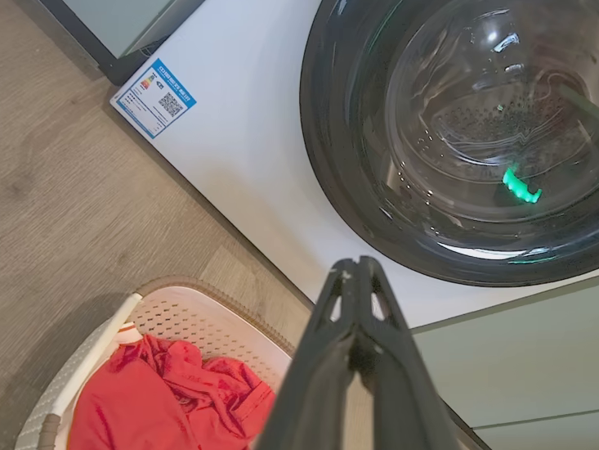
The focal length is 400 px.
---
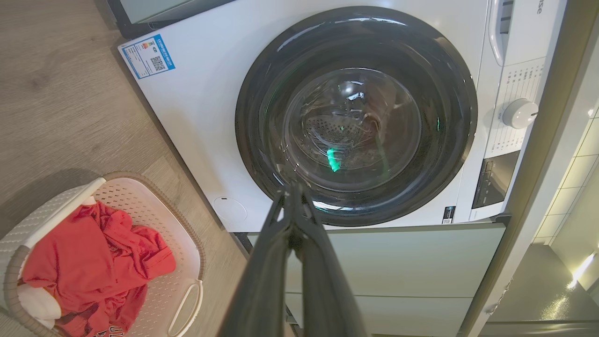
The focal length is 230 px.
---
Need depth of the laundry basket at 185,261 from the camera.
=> 48.4 cm
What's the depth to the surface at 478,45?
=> 37.2 cm
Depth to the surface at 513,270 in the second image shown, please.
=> 69.0 cm
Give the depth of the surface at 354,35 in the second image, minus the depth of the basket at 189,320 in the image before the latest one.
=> -12.0 cm
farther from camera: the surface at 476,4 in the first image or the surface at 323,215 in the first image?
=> the surface at 323,215 in the first image
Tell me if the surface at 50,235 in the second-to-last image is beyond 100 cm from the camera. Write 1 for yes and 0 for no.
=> 0
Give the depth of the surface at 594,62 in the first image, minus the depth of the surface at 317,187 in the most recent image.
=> -20.2 cm
